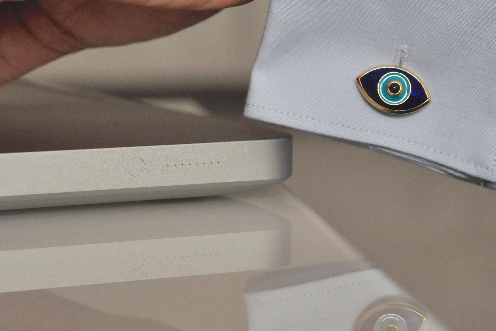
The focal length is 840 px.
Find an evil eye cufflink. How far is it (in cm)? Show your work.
Location: (393, 90)
Edges: (356, 79), (431, 100)
Apparent size = √((431 − 356)² + (100 − 79)²) = 78 px
True size ≈ 2.1 cm
Distance from the camera = focal length × true size ÷ apparent size = 840 × 2.1 ÷ 78 = 22.6 cm
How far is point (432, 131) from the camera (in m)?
0.229
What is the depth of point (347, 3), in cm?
22.9
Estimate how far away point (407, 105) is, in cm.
22.8
